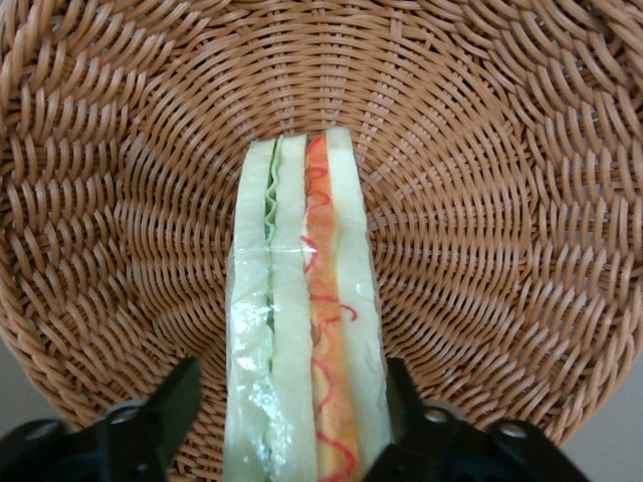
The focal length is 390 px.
**Question:** the sandwich near (301, 331) relative to the jaws, all three axes please
I need it in inches.
**Answer:** Right 0.2 inches, up 1.2 inches, back 1.3 inches

